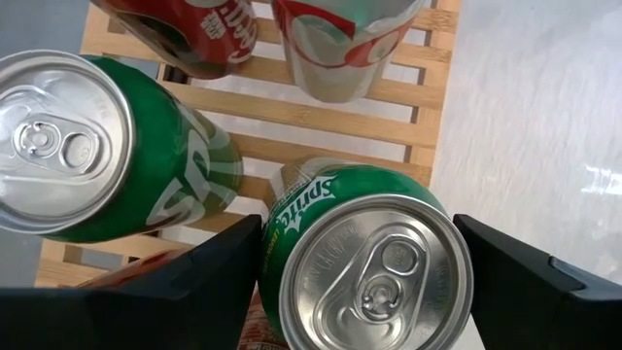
1. closest to cam between pixel (190, 118) and pixel (147, 250)? Reply in plain English.
Pixel (190, 118) is closer.
2. closest to cam between pixel (236, 132) and pixel (192, 308)? Reply in plain English.
Pixel (192, 308) is closer.
3. closest to cam between pixel (249, 198) and pixel (45, 102)? Reply in plain English.
Pixel (45, 102) is closer.
4. In this photo, does pixel (210, 42) lie less than 38 centimeters from the point the shot was taken from?
yes
5. Length of the straight line joining pixel (249, 198) and pixel (147, 250)? Reply in plain English.
Around 7.8 centimeters, point to point.
